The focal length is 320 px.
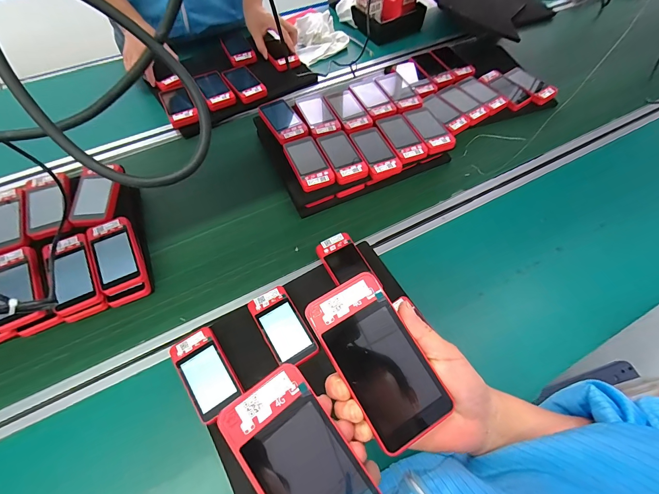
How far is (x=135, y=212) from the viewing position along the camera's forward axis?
0.563m

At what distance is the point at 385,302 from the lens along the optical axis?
25.1cm

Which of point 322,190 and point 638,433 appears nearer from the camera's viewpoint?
point 638,433

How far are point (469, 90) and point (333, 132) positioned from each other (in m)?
0.360

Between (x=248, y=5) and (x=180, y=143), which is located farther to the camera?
(x=248, y=5)

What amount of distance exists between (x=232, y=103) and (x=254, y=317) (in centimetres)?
48.8

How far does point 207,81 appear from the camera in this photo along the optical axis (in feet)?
2.821

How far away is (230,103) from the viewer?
0.710 meters

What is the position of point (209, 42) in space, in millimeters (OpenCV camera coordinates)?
(-299, -514, 810)

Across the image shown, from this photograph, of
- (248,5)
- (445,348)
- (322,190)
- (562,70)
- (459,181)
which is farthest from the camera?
(562,70)

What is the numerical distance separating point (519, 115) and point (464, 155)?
22.8 cm

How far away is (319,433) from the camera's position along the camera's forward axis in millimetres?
225

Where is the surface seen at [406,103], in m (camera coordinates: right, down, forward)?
(0.161, -0.300, 0.674)

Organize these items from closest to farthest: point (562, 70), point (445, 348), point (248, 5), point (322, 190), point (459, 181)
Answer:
point (445, 348), point (322, 190), point (459, 181), point (248, 5), point (562, 70)

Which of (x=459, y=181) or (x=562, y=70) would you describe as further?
(x=562, y=70)

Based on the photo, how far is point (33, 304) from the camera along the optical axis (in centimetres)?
35.1

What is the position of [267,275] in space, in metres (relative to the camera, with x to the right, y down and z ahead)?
(-0.109, 0.051, 0.569)

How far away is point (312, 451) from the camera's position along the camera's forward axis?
8.61 inches

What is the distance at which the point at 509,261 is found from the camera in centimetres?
103.3

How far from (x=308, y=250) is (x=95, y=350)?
37.3 cm

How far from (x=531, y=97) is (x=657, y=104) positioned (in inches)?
10.19

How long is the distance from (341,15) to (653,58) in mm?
732

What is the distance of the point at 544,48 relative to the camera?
114.1 centimetres
